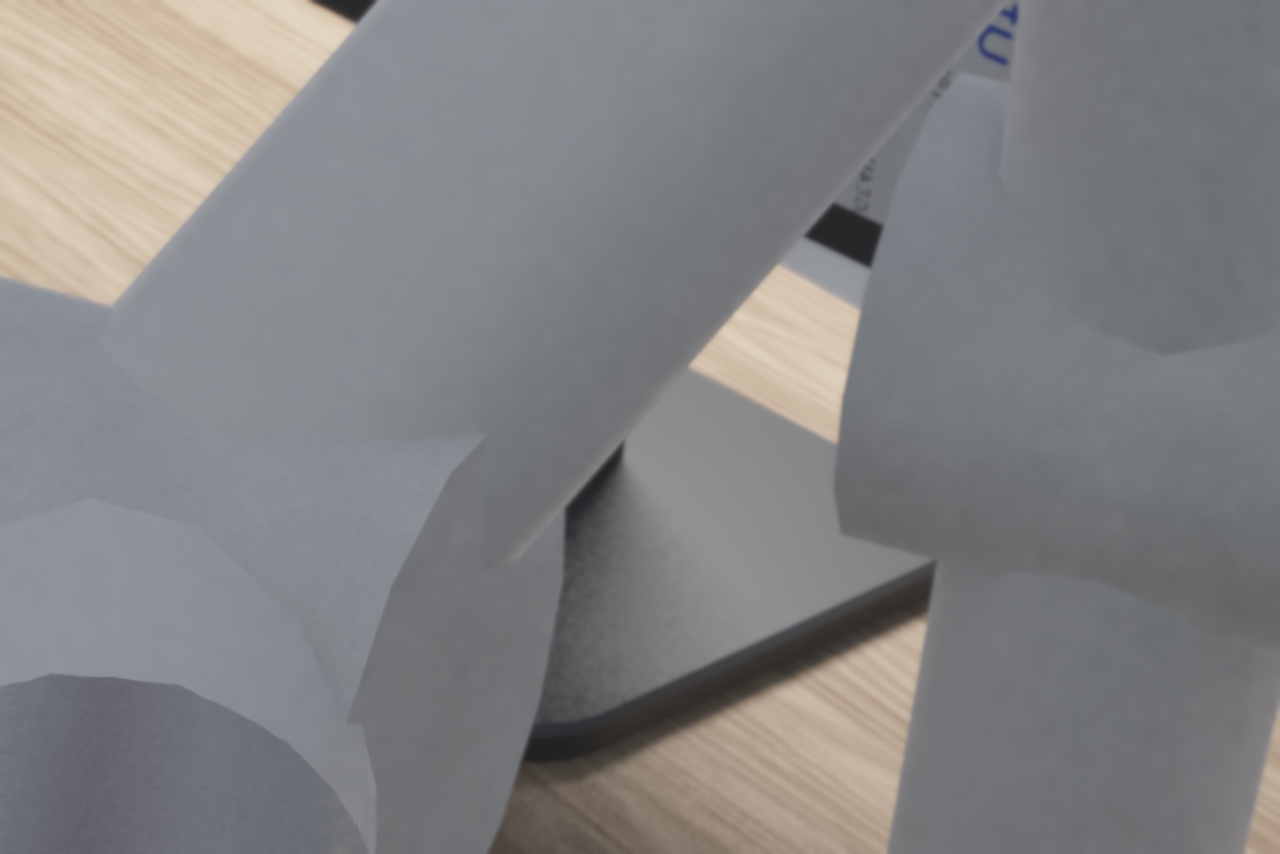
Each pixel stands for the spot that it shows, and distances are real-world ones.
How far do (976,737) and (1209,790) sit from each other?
0.128ft

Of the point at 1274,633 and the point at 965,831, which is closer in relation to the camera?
the point at 1274,633

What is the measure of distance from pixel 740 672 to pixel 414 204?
37.2 centimetres

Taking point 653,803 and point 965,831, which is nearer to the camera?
point 965,831

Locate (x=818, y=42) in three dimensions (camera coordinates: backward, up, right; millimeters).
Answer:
(-408, 47, 22)

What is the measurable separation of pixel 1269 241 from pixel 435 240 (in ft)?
0.479

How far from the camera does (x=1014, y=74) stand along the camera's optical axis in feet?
1.662

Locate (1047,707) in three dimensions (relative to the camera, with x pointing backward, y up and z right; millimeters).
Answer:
(-541, -45, 66)

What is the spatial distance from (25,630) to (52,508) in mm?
32

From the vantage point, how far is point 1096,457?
0.509 meters

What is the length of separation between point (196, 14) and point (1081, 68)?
0.663 m

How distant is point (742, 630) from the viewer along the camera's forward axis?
77.1 cm

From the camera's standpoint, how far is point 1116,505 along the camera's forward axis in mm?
513

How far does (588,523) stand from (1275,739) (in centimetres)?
17.0

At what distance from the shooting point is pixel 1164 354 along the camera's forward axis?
50.4 centimetres

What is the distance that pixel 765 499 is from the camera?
2.721 ft

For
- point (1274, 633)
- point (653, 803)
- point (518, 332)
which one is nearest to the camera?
point (518, 332)

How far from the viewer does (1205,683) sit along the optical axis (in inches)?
21.16

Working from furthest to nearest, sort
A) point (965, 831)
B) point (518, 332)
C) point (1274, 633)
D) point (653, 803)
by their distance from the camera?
point (653, 803) > point (965, 831) > point (1274, 633) > point (518, 332)

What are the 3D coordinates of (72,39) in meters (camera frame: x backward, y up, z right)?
(-1.076, 0.125, -0.183)

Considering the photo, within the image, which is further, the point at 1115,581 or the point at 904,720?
the point at 904,720

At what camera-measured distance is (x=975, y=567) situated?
1.770 feet

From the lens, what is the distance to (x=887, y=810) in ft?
2.393
